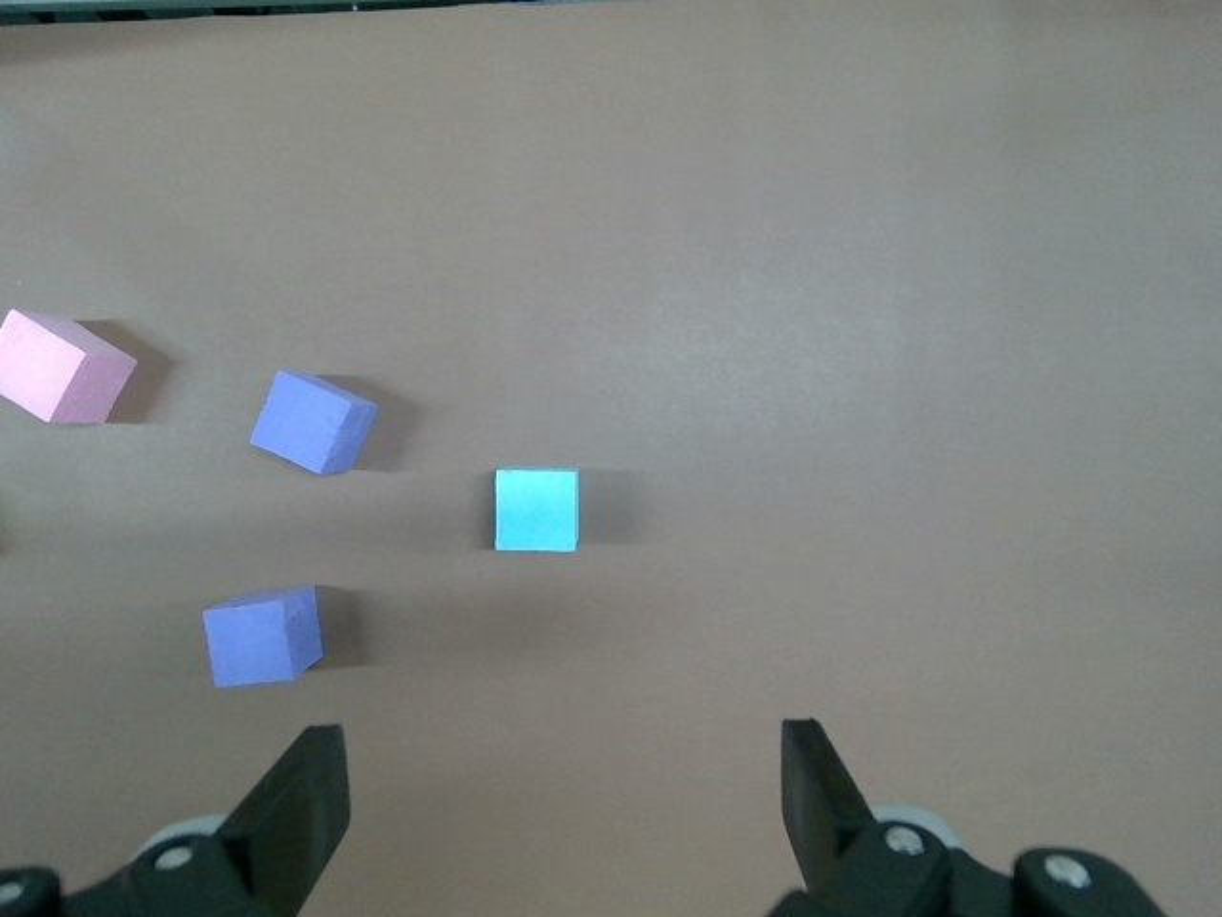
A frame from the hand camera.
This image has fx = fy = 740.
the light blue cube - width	6.3 centimeters
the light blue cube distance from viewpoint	53.8 centimeters
